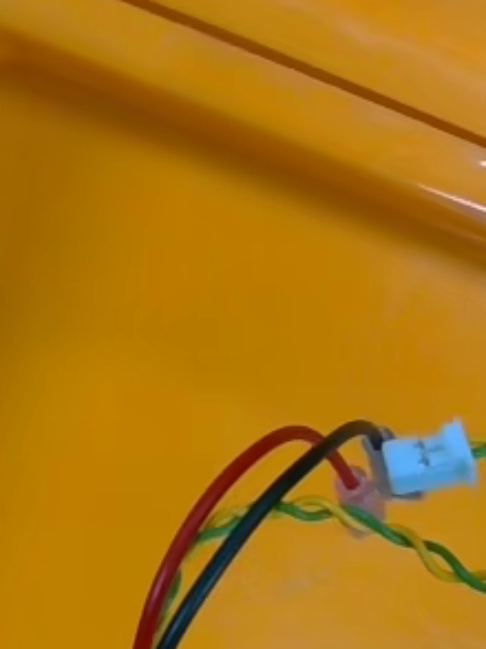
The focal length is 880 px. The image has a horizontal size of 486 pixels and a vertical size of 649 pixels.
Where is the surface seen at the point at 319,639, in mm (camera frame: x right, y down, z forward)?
(28, 117, 322)

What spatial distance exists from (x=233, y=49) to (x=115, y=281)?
96mm

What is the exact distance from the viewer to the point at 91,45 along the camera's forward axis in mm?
208

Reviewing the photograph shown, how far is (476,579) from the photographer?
1.051ft

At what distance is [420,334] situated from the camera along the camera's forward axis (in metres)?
0.30

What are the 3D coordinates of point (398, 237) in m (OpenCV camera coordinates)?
(0.049, -0.028, 0.292)

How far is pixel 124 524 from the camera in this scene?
304mm

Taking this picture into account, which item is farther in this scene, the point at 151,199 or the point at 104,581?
the point at 104,581

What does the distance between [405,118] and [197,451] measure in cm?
13.5

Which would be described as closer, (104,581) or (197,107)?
(197,107)

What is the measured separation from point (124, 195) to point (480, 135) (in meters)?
0.11

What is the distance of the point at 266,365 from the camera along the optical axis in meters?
0.30

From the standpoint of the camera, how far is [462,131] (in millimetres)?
223

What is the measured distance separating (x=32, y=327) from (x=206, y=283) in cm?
5.9

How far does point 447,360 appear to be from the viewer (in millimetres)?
303

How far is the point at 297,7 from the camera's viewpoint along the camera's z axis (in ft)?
0.70

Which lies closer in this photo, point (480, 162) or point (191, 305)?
point (480, 162)

